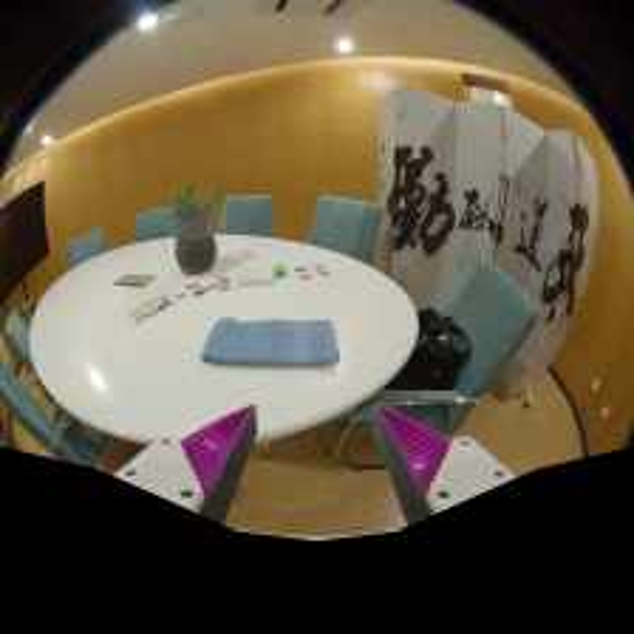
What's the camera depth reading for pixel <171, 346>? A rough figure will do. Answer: 62cm.
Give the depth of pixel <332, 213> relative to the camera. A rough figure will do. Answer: 158cm.
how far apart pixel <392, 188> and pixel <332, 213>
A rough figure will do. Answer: 45cm.
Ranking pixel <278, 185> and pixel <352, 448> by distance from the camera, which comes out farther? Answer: Pixel <278, 185>.
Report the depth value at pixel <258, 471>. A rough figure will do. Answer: 104cm.
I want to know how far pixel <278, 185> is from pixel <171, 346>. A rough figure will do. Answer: 268cm.
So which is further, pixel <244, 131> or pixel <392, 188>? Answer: Pixel <244, 131>.
